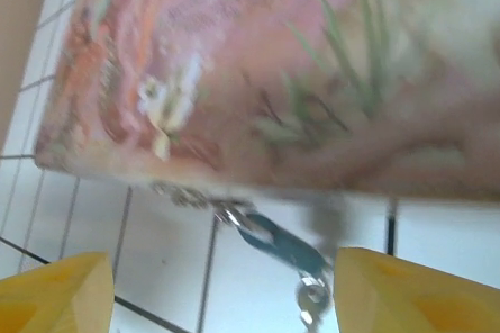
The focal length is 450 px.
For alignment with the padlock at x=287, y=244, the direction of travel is right.
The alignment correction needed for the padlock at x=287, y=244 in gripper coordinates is 2.4 cm to the right and 4.0 cm down.
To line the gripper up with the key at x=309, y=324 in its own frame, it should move 3.6 cm to the right and 8.2 cm down.
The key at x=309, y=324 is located 10.3 cm from the end effector's fingertips.
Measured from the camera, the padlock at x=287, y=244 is 15.6 cm away.
